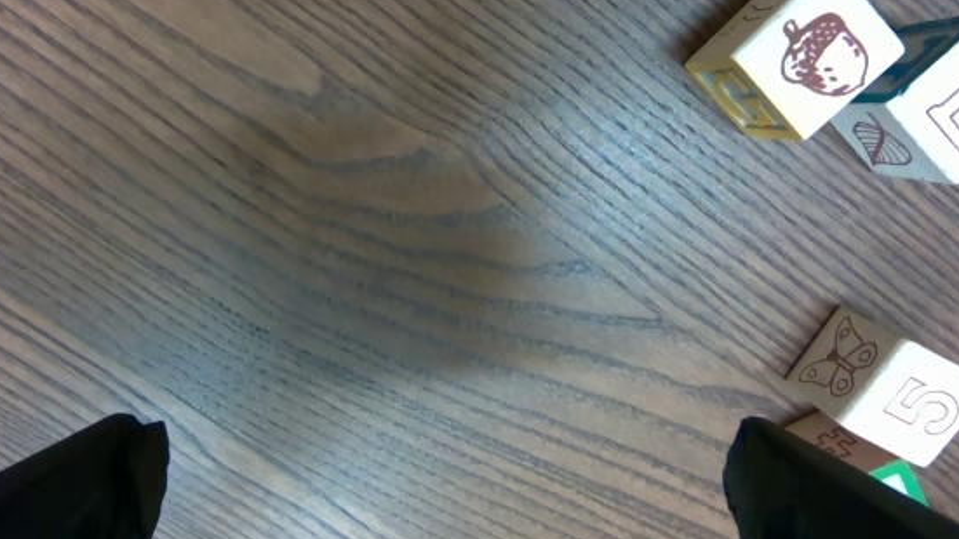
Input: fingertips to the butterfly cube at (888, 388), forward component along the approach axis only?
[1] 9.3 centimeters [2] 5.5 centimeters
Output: 2
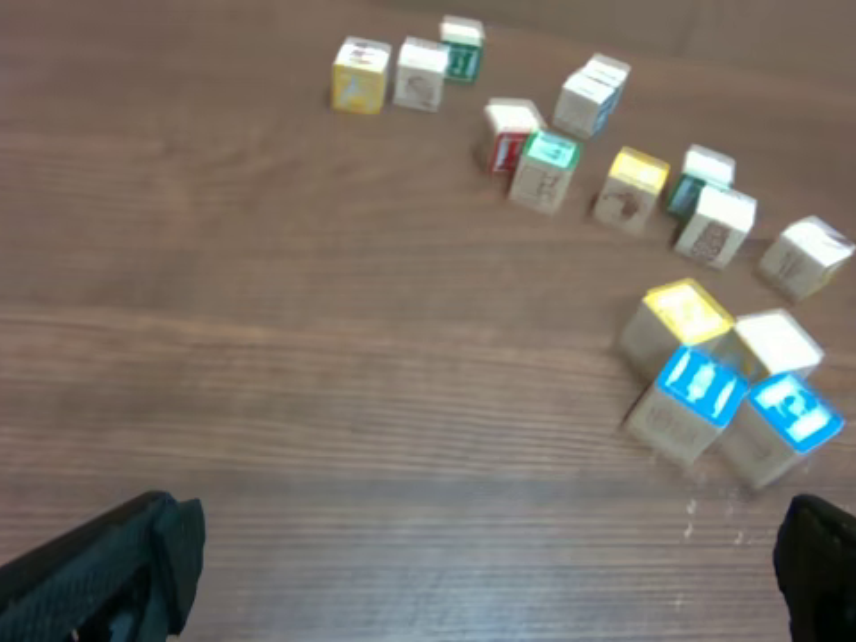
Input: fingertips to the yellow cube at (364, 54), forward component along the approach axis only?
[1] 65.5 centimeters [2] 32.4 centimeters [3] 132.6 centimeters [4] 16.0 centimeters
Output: 2
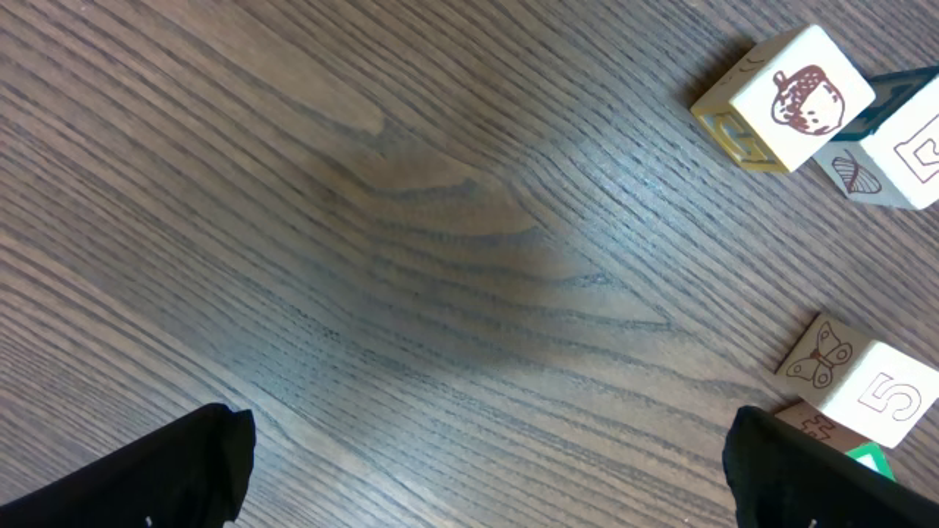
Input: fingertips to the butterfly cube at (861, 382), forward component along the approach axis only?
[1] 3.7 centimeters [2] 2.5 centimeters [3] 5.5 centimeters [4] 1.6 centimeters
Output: 3
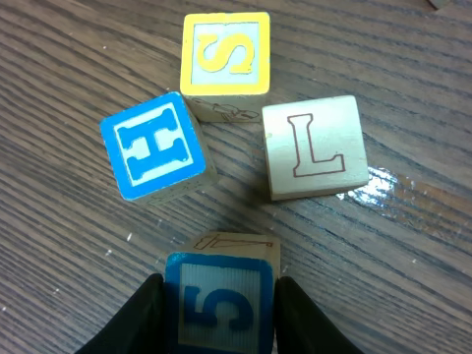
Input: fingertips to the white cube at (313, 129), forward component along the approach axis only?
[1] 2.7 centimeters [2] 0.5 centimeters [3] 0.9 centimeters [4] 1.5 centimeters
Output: 1
